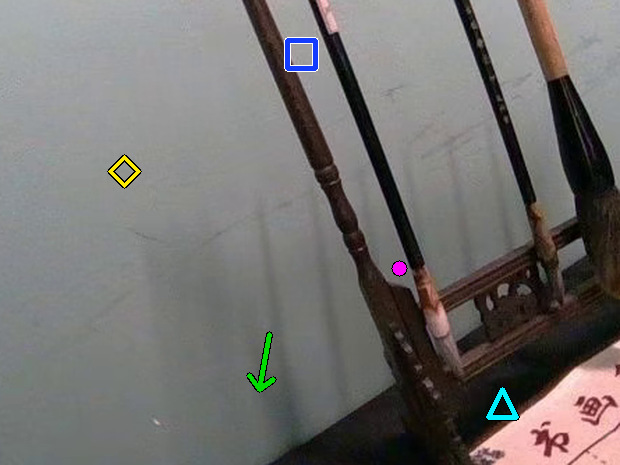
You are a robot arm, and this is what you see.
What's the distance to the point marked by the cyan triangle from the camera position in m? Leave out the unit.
0.276
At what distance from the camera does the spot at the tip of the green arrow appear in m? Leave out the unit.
0.410
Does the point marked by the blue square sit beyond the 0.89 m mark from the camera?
no
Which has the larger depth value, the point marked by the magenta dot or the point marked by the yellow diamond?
point marked by the magenta dot
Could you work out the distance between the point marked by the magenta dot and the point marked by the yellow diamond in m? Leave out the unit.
0.209
